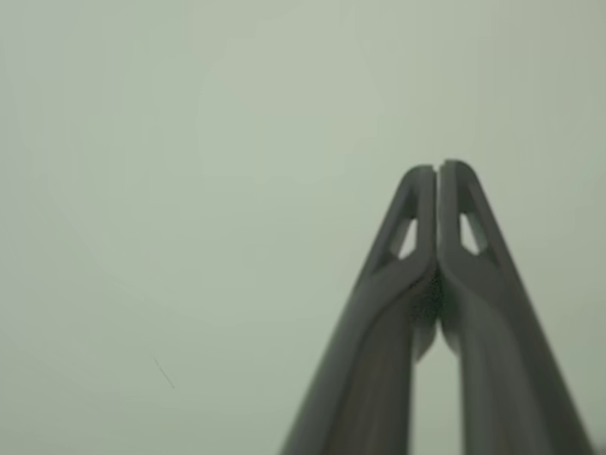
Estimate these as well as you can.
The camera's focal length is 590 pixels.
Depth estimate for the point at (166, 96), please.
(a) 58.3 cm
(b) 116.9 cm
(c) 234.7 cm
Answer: a
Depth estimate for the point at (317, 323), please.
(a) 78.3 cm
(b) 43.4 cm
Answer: a
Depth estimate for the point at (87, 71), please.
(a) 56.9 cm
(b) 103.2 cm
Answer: a
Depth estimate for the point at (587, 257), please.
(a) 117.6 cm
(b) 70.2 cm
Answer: b
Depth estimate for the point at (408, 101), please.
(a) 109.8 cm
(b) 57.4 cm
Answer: b
